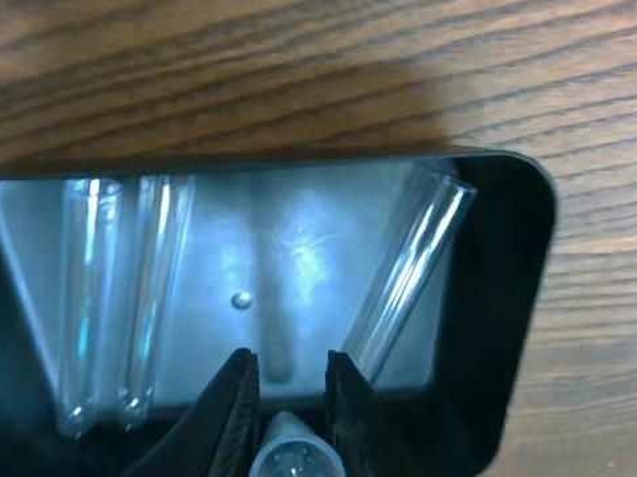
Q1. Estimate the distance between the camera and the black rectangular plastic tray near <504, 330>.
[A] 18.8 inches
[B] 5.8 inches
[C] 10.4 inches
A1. [B]

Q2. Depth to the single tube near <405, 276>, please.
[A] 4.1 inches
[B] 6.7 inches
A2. [B]

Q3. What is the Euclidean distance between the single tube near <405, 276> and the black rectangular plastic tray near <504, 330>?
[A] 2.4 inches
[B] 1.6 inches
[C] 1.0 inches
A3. [B]

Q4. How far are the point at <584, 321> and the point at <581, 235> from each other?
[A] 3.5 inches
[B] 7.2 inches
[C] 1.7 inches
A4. [C]

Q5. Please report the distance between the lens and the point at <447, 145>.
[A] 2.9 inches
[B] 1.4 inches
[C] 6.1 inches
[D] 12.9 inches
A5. [C]

